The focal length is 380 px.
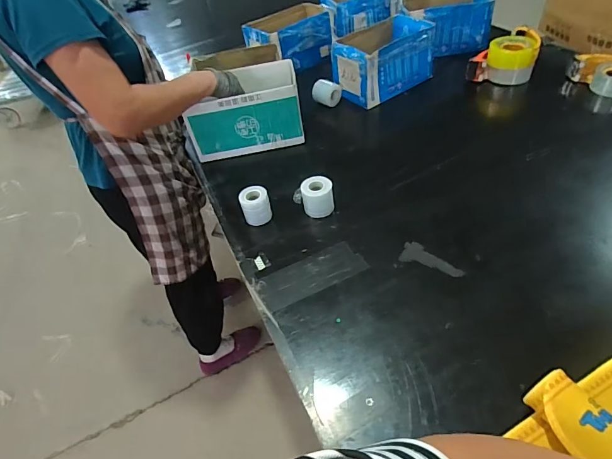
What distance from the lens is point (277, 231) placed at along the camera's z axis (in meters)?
0.830

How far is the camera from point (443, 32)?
1.235m

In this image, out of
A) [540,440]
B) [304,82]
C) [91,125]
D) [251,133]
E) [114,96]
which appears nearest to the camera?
[540,440]

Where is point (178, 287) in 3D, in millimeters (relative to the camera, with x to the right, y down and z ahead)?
(-414, 189, 1219)

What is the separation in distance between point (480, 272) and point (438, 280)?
0.079 m

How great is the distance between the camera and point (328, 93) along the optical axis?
3.699 feet

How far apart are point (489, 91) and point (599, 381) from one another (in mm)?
921

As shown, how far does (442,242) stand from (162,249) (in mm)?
720

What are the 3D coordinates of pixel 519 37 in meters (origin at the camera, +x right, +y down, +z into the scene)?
(0.616, -0.556, 1.093)

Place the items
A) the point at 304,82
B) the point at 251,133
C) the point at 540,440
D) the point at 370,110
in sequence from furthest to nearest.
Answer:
1. the point at 304,82
2. the point at 370,110
3. the point at 251,133
4. the point at 540,440

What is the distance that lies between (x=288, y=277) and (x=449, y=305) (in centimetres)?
29.0

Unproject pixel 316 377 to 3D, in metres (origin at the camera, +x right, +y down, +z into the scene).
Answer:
(0.016, 0.228, 0.582)

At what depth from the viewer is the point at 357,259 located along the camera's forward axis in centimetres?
73.0

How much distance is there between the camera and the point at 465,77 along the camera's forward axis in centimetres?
113.9

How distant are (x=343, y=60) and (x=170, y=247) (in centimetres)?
72.3

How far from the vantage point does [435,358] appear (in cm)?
57.1

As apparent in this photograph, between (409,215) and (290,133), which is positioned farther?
(290,133)

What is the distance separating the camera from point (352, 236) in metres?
0.779

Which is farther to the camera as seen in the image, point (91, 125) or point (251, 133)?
point (251, 133)

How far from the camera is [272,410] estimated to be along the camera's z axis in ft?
4.528

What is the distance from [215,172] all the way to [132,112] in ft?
0.943

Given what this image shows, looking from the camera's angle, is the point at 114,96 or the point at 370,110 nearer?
the point at 114,96

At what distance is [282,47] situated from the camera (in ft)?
4.181
